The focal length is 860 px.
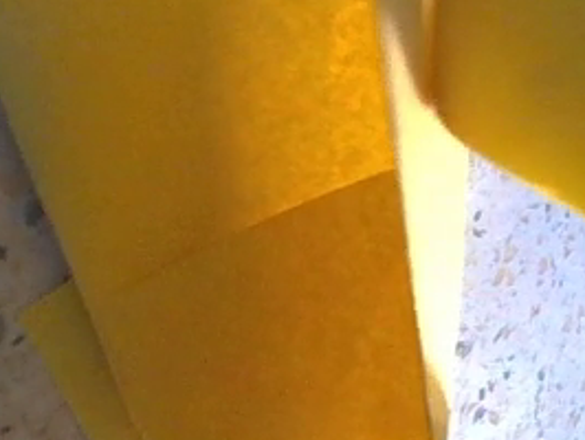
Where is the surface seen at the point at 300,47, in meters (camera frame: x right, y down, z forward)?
(0.001, -0.019, 0.095)

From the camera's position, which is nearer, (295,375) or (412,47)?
(412,47)

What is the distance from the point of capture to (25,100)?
0.081 metres

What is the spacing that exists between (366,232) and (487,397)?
61 millimetres

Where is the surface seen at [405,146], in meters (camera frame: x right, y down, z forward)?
(0.009, -0.006, 0.068)

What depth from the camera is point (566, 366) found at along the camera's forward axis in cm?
17.3

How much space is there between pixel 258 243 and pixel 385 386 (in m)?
0.024

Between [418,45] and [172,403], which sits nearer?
[418,45]

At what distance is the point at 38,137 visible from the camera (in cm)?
8.2

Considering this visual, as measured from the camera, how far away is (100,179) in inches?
3.41

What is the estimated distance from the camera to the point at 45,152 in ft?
0.271

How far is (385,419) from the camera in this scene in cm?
10.5

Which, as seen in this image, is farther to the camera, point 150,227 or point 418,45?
point 150,227

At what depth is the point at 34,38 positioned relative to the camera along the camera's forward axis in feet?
0.262

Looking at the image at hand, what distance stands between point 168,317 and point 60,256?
0.045ft

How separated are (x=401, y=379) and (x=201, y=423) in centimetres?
2.4

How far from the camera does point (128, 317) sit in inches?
3.61

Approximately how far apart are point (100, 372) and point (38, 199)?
0.063ft

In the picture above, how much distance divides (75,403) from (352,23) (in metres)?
0.050

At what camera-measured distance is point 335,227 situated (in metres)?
0.102

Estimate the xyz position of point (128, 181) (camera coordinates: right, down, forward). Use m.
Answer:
(-0.016, -0.004, 0.089)
